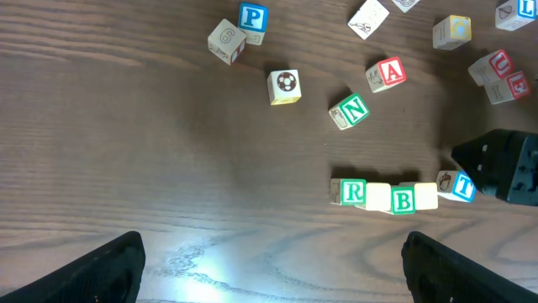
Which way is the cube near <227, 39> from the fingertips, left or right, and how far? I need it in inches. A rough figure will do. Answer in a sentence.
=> The lateral move that lines the hand up with the cube near <227, 39> is 2 inches left.
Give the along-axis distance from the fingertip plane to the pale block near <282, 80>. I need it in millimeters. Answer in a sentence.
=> The fingertips would draw even with the pale block near <282, 80> after a forward move of 227 millimeters.
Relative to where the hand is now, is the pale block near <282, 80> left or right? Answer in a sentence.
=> To grasp the pale block near <282, 80>, the jaws have to slide right.
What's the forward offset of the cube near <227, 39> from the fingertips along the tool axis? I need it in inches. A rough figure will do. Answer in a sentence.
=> In the gripper's forward direction, the gap from the tips to the cube near <227, 39> measures 9 inches.
